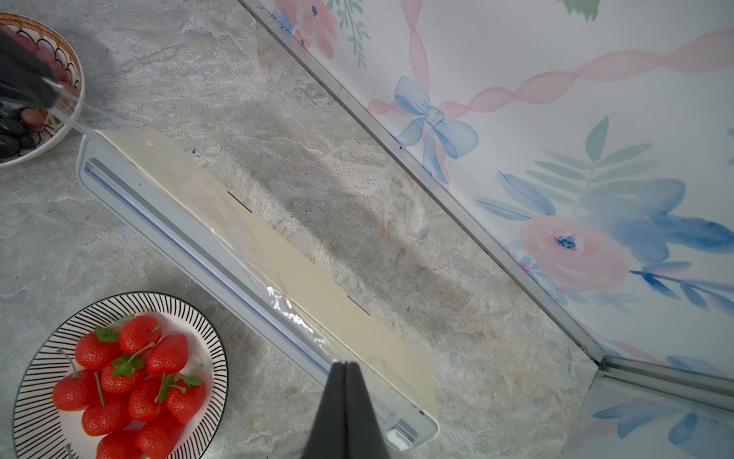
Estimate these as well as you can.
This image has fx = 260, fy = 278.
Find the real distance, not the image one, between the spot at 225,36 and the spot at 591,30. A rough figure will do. 0.48 m.
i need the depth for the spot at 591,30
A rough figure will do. 0.22 m.
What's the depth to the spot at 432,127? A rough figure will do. 0.40 m.
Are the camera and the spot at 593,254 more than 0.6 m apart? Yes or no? No.
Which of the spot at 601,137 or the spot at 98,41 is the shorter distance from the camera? The spot at 601,137.
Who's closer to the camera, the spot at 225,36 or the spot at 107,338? The spot at 107,338.
